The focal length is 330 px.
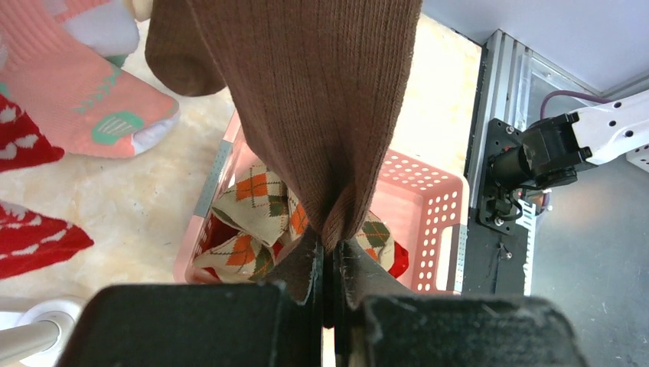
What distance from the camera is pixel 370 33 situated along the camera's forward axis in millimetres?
78

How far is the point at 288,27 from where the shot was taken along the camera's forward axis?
0.283 feet

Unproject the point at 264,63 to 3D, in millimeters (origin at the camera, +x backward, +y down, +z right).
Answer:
(-93, -34, -18)

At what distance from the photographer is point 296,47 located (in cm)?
8.8

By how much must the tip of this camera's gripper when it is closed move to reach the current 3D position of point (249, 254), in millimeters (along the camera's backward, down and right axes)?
(-176, 51, -79)

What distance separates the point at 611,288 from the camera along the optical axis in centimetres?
55.8

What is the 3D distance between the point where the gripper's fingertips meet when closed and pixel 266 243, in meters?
0.18

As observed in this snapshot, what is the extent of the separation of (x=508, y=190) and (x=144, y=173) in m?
0.52

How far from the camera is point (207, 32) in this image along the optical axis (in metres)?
0.10

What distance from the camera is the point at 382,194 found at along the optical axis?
46.5 cm

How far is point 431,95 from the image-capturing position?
55.4 centimetres

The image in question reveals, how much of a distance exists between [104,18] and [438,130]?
0.46m

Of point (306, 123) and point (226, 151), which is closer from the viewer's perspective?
point (306, 123)

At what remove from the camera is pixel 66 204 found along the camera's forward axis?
343 mm

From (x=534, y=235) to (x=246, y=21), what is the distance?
588mm

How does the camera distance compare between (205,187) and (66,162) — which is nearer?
(205,187)

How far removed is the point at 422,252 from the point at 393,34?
1.314ft

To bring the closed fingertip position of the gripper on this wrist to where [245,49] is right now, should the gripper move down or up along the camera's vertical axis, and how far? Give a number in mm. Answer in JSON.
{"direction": "up", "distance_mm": 57}

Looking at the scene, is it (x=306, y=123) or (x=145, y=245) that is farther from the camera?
(x=145, y=245)

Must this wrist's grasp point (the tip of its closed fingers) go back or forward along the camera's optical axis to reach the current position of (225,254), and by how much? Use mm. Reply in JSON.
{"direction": "forward", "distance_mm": 163}

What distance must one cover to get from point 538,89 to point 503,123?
0.15 meters

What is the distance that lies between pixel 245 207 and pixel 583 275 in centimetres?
57.0

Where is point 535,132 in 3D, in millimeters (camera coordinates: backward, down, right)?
(-436, -68, 273)

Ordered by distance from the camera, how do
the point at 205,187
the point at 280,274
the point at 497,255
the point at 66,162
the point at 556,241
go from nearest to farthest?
the point at 280,274, the point at 205,187, the point at 66,162, the point at 497,255, the point at 556,241

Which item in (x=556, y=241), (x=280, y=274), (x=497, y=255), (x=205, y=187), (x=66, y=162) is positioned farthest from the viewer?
(x=556, y=241)

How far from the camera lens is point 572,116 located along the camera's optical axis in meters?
0.40

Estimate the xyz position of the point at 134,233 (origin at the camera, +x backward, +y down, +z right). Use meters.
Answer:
(-0.356, 0.054, -0.212)
